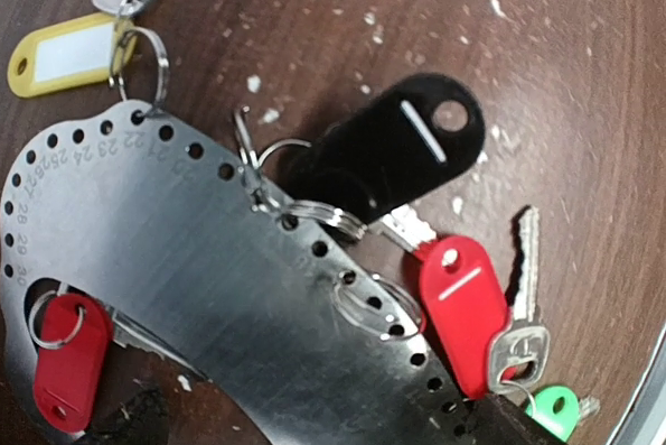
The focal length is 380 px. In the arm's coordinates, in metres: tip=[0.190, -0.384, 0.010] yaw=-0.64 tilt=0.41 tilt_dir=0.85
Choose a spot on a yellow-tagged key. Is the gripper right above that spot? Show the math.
Yellow-tagged key: pixel (65, 55)
Spot straight below the gripper: (321, 419)
Gap right in the image: about -0.076 m
Gap up in the image: about 0.103 m
Image right, in the arm's axes = (cos(yaw), sin(yaw)) = (cos(-0.64), sin(-0.64)) = (0.802, -0.597)
Image up, in the arm's axes = (-sin(yaw), cos(yaw)) = (0.597, 0.802)
Move = gap right * image right + gap up * image up = -0.076 * (0.802, -0.597) + 0.103 * (0.597, 0.802) = (0.001, 0.128) m
New position = tip + move = (0.190, -0.384) + (0.001, 0.128) = (0.191, -0.256) m
Distance to move = sqrt(0.001^2 + 0.128^2) = 0.128 m
Lined up (within 0.02 m)? 0.128 >= 0.02, so no
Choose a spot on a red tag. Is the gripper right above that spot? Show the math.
Red tag: pixel (67, 374)
Spot straight below the gripper: (321, 419)
Gap right in the image: about -0.075 m
Gap up in the image: about 0.009 m
Image right, in the arm's axes = (cos(yaw), sin(yaw)) = (cos(-0.64), sin(-0.64)) = (0.802, -0.597)
Image up, in the arm's axes = (-sin(yaw), cos(yaw)) = (0.597, 0.802)
Move = gap right * image right + gap up * image up = -0.075 * (0.802, -0.597) + 0.009 * (0.597, 0.802) = (-0.055, 0.052) m
New position = tip + move = (0.190, -0.384) + (-0.055, 0.052) = (0.135, -0.332) m
Distance to move = sqrt((-0.055)^2 + 0.052^2) = 0.076 m
Lined up (within 0.02 m)? 0.076 >= 0.02, so no
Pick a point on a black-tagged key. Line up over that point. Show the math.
Black-tagged key: pixel (383, 158)
Spot straight below the gripper: (321, 419)
Gap right in the image: about 0.013 m
Gap up in the image: about 0.067 m
Image right, in the arm's axes = (cos(yaw), sin(yaw)) = (cos(-0.64), sin(-0.64)) = (0.802, -0.597)
Image up, in the arm's axes = (-sin(yaw), cos(yaw)) = (0.597, 0.802)
Move = gap right * image right + gap up * image up = 0.013 * (0.802, -0.597) + 0.067 * (0.597, 0.802) = (0.050, 0.046) m
New position = tip + move = (0.190, -0.384) + (0.050, 0.046) = (0.240, -0.338) m
Distance to move = sqrt(0.050^2 + 0.046^2) = 0.068 m
Already lined up (within 0.02 m)? 0.068 >= 0.02, so no
